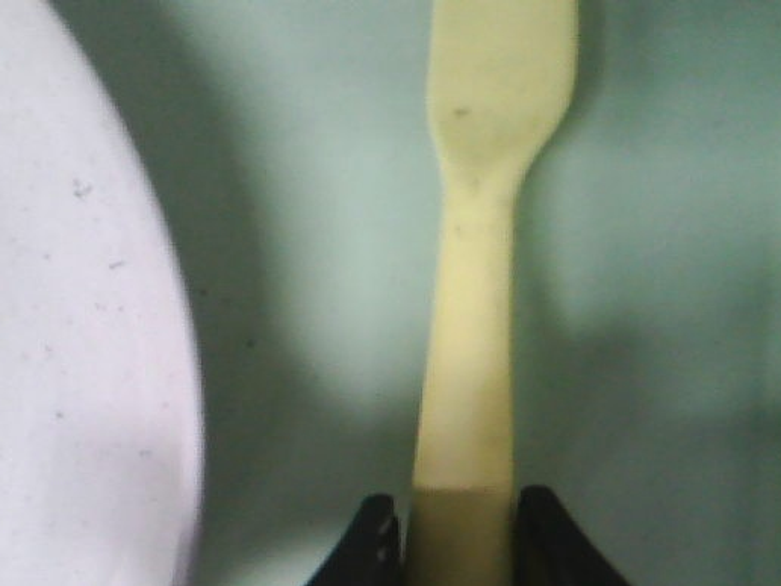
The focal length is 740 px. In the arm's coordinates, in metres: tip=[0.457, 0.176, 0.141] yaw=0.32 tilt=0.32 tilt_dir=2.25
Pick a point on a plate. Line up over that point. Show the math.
Plate: at (88, 408)
Spot straight below the gripper: (474, 550)
Gap right in the image: about -0.067 m
Gap up in the image: about 0.022 m
Image right, in the arm's axes = (cos(yaw), sin(yaw)) = (cos(0.32), sin(0.32)) = (0.949, 0.315)
Image up, in the arm's axes = (-sin(yaw), cos(yaw)) = (-0.315, 0.949)
Move = gap right * image right + gap up * image up = -0.067 * (0.949, 0.315) + 0.022 * (-0.315, 0.949) = (-0.071, 0.000) m
Target = tip + move = (0.457, 0.176) + (-0.071, 0.000) = (0.386, 0.176) m
Distance to move = sqrt((-0.071)^2 + 0.000^2) = 0.071 m
Lined up to begin with (within 0.02 m)? 0.071 >= 0.02, so no
